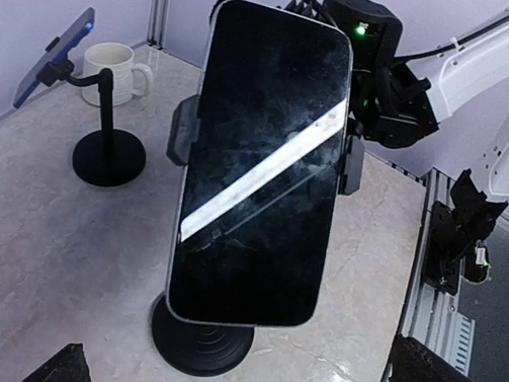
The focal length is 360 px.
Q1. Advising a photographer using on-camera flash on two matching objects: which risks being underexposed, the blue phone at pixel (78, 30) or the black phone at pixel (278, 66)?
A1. the blue phone

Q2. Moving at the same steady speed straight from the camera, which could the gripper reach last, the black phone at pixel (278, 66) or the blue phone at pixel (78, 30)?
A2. the blue phone

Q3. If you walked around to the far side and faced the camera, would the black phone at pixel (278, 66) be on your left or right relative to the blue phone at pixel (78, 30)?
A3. left

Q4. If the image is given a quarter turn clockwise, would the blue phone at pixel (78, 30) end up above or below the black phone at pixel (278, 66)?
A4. above

